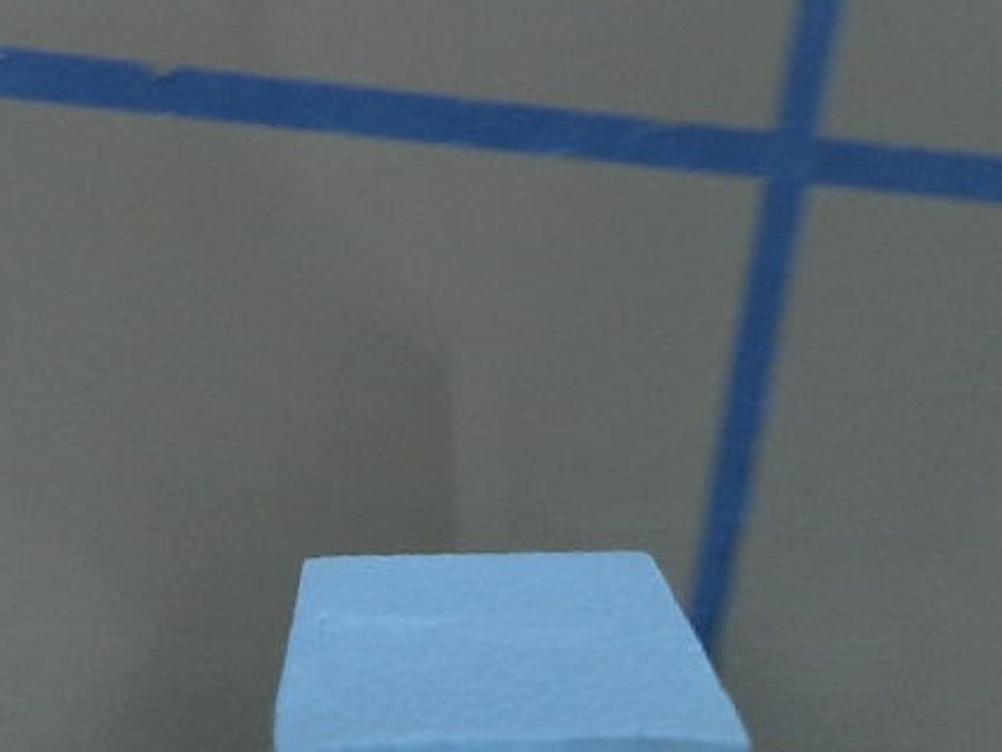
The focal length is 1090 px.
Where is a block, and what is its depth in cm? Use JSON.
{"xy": [534, 725], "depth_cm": 13.7}
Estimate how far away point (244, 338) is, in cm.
22.5
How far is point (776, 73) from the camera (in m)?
0.23
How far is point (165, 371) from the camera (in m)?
0.22
